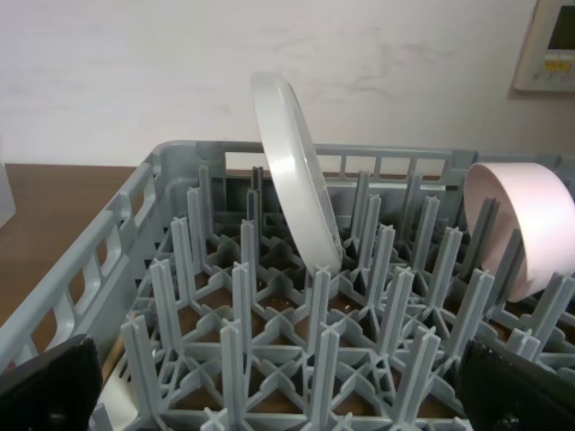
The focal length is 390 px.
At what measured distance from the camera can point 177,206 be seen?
0.432m

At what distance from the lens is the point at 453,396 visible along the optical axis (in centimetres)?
26.0

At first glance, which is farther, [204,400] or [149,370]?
[204,400]

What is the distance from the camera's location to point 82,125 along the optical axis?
592 millimetres

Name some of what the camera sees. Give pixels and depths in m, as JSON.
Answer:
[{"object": "plate", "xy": [296, 169], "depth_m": 0.254}]

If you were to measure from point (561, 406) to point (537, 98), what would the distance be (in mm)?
613

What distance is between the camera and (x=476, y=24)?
509 mm

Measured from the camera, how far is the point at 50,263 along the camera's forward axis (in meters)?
0.398

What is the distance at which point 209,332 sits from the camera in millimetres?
311

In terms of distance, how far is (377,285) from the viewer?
329 millimetres

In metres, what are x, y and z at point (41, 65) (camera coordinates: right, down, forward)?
(-0.355, -0.217, 0.548)

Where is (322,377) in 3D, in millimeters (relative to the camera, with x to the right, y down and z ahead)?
(20, 93, 222)

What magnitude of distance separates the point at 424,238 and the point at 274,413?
0.207 meters

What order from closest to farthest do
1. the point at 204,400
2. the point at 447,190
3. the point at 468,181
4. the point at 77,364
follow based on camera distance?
the point at 77,364
the point at 204,400
the point at 468,181
the point at 447,190

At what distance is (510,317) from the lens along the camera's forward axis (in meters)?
0.330

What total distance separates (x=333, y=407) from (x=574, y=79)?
0.556 m

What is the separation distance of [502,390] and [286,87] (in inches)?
10.51
